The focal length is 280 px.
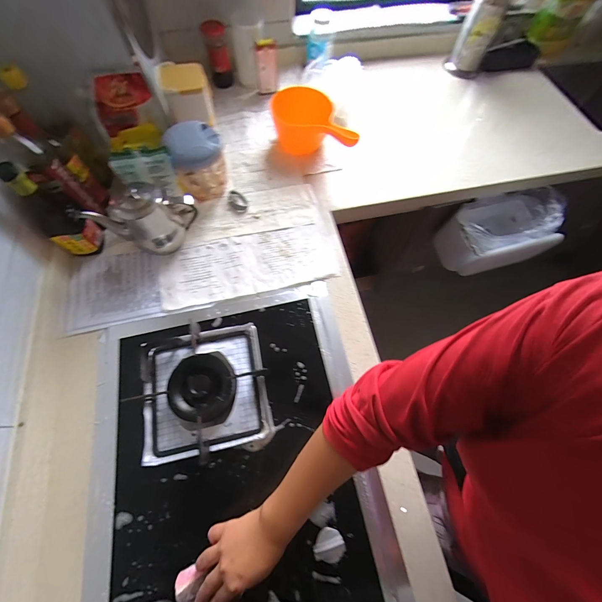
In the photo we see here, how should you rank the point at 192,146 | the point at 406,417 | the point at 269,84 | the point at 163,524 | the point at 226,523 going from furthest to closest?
the point at 269,84, the point at 192,146, the point at 163,524, the point at 226,523, the point at 406,417

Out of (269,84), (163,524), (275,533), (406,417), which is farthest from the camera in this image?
(269,84)

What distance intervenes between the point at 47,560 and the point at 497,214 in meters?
1.250

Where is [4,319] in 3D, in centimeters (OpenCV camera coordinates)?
(-48.1, 3.0, 45.0)

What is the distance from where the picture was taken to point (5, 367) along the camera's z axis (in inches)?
17.13

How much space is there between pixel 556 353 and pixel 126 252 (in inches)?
28.10

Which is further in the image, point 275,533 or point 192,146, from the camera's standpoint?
point 192,146

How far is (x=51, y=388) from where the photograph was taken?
485mm

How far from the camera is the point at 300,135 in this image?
674mm

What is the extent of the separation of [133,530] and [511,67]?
62.09 inches

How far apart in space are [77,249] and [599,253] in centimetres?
219.9

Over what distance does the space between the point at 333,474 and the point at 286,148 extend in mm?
733

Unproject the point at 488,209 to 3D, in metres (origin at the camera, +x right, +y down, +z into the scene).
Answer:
(0.558, -0.271, 0.823)

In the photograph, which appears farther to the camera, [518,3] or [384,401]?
[518,3]

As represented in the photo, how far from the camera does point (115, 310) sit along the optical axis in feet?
1.845

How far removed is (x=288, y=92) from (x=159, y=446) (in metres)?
0.840

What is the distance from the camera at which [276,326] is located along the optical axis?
1.792 feet

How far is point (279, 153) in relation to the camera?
0.728 meters

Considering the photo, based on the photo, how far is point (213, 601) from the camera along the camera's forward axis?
357 mm

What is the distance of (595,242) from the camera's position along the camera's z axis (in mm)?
1386

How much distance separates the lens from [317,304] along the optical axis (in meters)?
0.565

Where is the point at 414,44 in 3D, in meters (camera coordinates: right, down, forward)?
(0.380, -0.861, 0.931)

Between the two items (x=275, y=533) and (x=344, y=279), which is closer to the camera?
(x=275, y=533)
